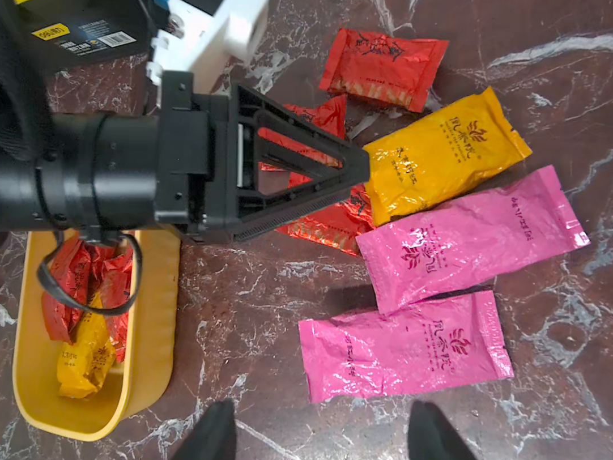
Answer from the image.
How wide is the red sachet @ (379, 68), for grasping purposes?
=> I'd estimate 0.050 m.
Could you tell me the width of the yellow sachet @ (432, 160)?
=> Around 0.056 m across.
Find the depth of the red sachet @ (379, 68).
=> Close to 0.306 m.
Whats the length of the yellow sachet @ (432, 160)
=> About 0.108 m.
